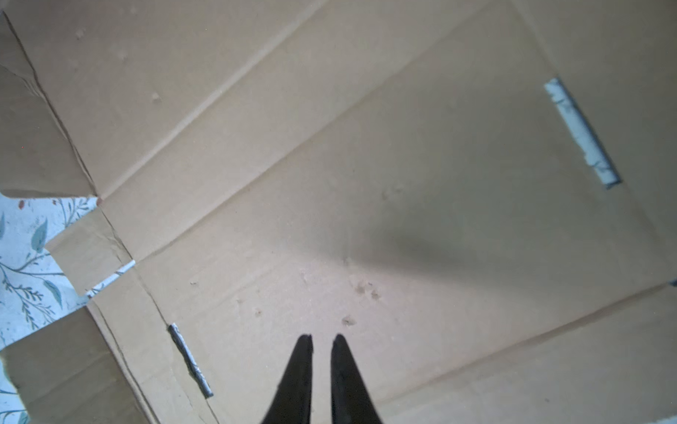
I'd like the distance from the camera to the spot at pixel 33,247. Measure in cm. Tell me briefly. From where the picture was taken, the spot at pixel 33,247 is about 19.2 centimetres away.
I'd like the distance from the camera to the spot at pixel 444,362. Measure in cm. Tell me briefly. From where the picture was taken, the spot at pixel 444,362 is about 15.5 centimetres away.
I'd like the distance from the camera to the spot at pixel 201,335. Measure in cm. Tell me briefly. From where the picture was taken, the spot at pixel 201,335 is about 17.7 centimetres away.
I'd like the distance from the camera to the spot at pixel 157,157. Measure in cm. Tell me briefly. From where the picture was taken, the spot at pixel 157,157 is about 16.6 centimetres away.
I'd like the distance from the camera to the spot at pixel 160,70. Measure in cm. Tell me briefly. From where the picture was taken, the spot at pixel 160,70 is about 15.8 centimetres away.
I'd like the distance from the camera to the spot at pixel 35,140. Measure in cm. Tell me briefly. From where the picture was taken, the spot at pixel 35,140 is about 17.9 centimetres away.
